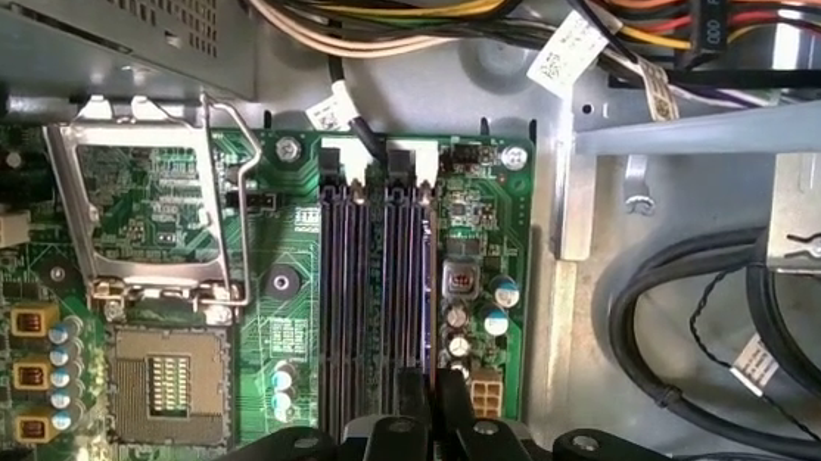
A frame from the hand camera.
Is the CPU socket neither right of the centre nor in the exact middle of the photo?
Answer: yes
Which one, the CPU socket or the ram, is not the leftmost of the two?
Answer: the ram
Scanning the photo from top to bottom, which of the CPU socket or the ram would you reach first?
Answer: the ram
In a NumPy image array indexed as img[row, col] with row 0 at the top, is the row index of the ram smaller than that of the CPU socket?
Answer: yes
